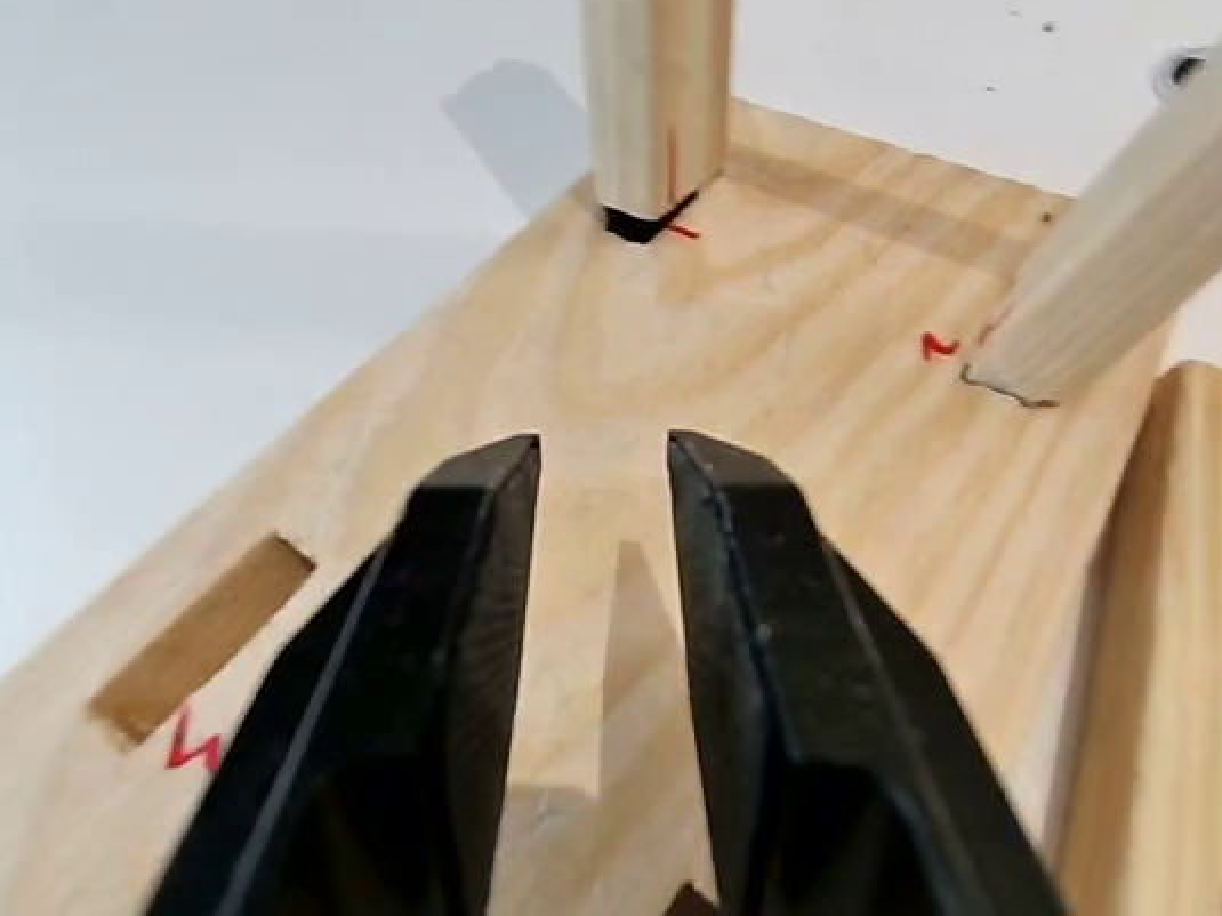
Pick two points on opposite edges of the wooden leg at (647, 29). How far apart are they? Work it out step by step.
True span ≈ 3.3 cm
Opposite edges: (585, 29), (729, 29)
Span in pixels = 729 − 585 = 144 px
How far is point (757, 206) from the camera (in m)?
0.172
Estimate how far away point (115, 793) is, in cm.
10.1
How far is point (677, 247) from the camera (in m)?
0.165
